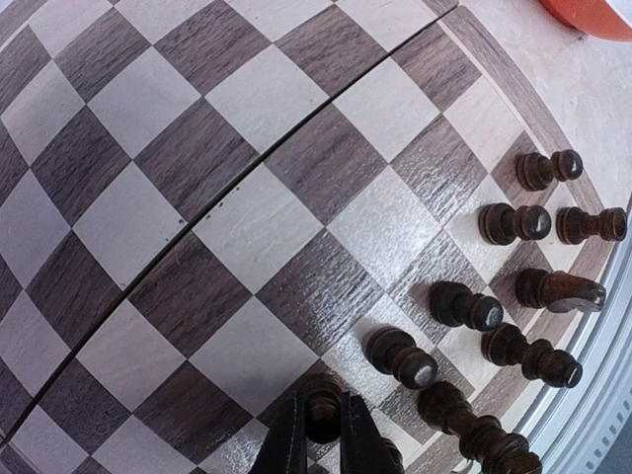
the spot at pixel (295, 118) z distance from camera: 108 millimetres
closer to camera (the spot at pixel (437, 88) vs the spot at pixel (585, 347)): the spot at pixel (437, 88)
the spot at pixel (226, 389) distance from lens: 104 millimetres
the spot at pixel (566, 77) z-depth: 164 millimetres
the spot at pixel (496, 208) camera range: 114 millimetres
